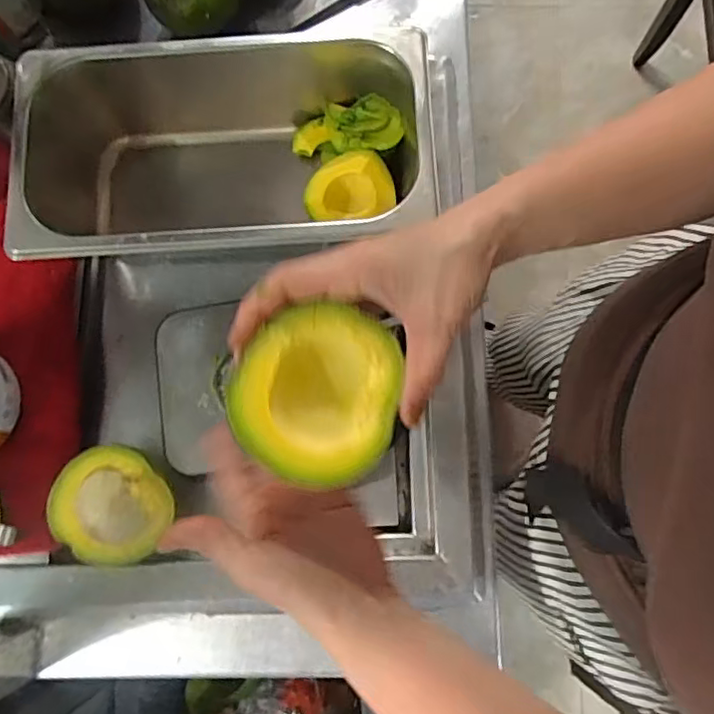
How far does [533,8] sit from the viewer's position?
144.9 centimetres

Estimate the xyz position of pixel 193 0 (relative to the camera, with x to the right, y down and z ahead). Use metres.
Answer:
(-0.135, -0.293, 0.490)

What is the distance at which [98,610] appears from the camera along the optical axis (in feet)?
1.508

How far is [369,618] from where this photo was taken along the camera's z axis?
0.307 metres

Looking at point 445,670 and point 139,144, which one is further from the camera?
point 139,144

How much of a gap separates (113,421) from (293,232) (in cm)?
23.2

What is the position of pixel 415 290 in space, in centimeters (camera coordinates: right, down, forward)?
(2.8, -3.2, 29.2)

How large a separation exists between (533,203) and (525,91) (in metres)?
1.285

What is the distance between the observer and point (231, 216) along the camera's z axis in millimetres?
608

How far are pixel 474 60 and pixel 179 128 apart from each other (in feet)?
3.657

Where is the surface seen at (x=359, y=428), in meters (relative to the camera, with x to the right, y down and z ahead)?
(0.001, 0.035, 0.297)

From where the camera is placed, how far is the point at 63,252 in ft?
1.460

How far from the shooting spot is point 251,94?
1.714 feet

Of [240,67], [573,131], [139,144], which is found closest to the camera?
[240,67]

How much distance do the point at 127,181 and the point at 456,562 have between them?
449 mm

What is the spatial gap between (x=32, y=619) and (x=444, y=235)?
0.419 meters

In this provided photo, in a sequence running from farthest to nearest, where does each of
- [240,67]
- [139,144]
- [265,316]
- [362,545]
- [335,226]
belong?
[139,144] → [240,67] → [335,226] → [362,545] → [265,316]

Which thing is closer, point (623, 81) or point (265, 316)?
point (265, 316)

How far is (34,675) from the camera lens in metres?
0.456

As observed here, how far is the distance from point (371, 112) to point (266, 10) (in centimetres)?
14.9

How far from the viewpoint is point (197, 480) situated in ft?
1.575

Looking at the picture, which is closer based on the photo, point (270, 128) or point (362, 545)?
point (362, 545)

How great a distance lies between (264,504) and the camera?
1.137ft
